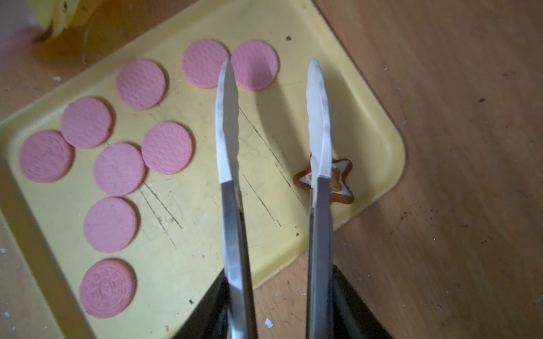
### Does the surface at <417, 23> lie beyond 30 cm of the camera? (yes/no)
No.

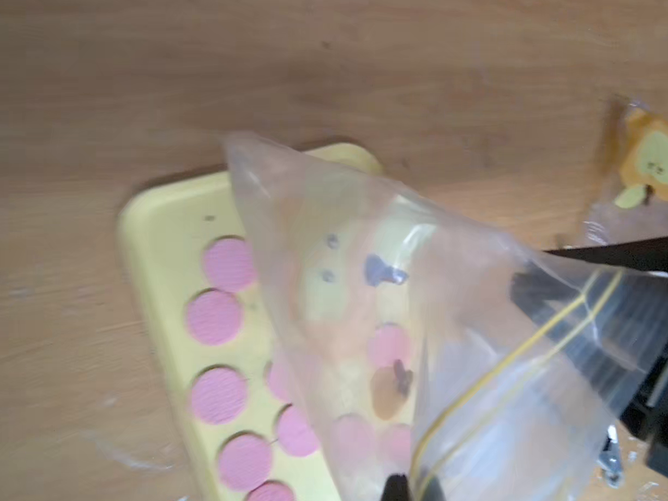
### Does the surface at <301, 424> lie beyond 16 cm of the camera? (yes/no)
Yes.

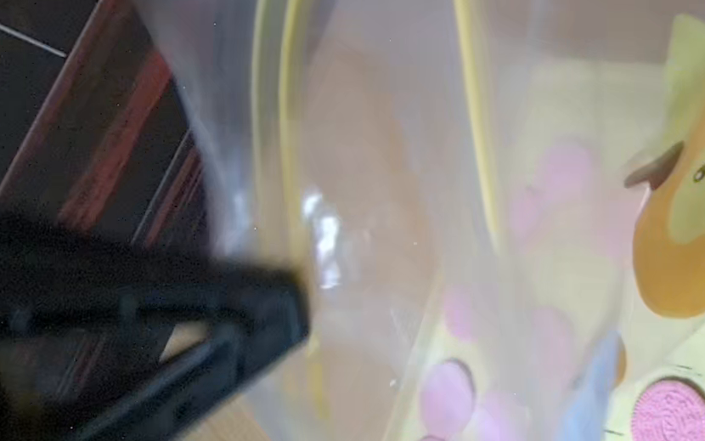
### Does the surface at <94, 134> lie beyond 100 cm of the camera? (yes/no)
No.

